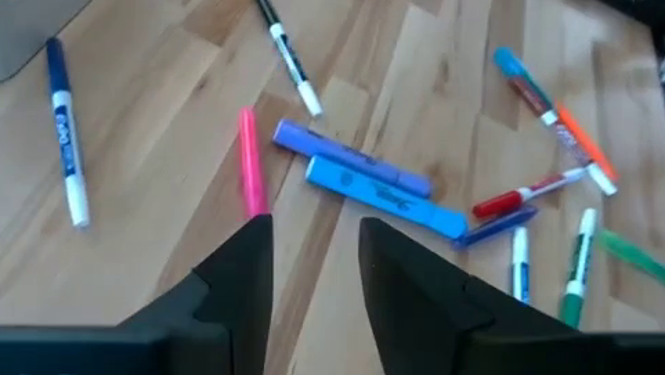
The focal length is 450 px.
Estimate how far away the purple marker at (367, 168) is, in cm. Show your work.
Actual size ≈ 11.9 cm
Opposite edges: (277, 129), (428, 194)
Size in the image = √((428 - 277)² + (194 - 129)²) = 164 px
Depth = focal length × actual size / size in the image = 450 × 11.9 / 164 = 32.7 cm
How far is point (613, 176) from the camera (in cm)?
40.3
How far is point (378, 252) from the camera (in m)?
0.090
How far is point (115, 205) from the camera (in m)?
0.267
